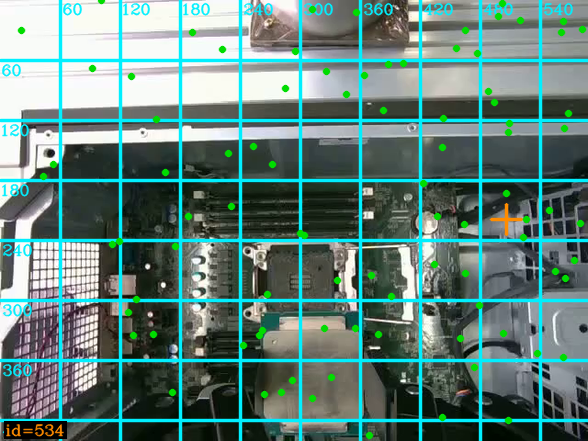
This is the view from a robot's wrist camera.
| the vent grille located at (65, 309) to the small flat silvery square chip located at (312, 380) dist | 7.5 in |
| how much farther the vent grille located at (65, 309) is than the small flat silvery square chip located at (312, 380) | 3.7 in |
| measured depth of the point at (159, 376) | 12.7 in |
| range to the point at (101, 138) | 7.4 in |
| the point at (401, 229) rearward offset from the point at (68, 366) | 3.0 in |
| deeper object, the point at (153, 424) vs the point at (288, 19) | the point at (288, 19) |
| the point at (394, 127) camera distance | 7.3 in |
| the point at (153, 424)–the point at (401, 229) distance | 10.9 in |
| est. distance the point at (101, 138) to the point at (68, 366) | 6.6 in |
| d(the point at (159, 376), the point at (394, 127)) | 11.3 in |
